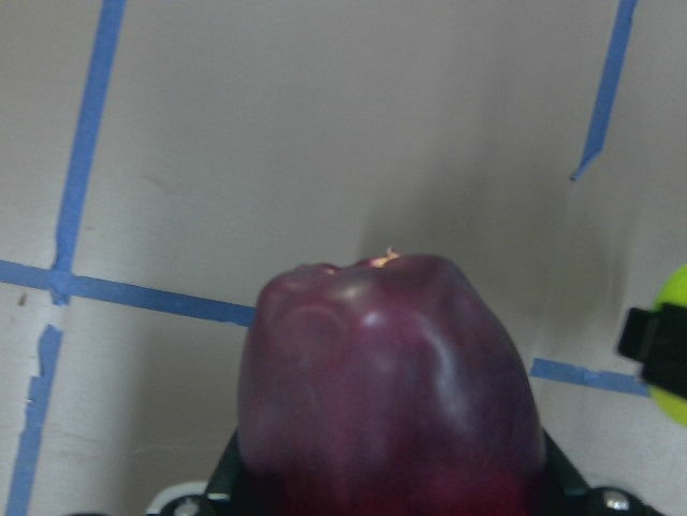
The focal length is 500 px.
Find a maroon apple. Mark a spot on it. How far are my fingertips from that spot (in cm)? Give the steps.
Where the fingertips would meet: pixel (384, 438), depth: about 16.0 cm
Maroon apple: pixel (388, 403), depth: about 11.7 cm
Ahead = object depth - fingertip depth = 11.7 - 16.0 = -4.3 cm
Right of the fingertips: about -0.2 cm
Down from the fingertips: about -2.4 cm
Total distance = sqrt(ahead^2 + right^2 + down^2) = sqrt((-4.3)^2 + (-0.2)^2 + (-2.4)^2) = 4.9 cm
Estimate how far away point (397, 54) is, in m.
0.24
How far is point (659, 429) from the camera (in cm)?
26.9
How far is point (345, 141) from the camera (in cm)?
24.2
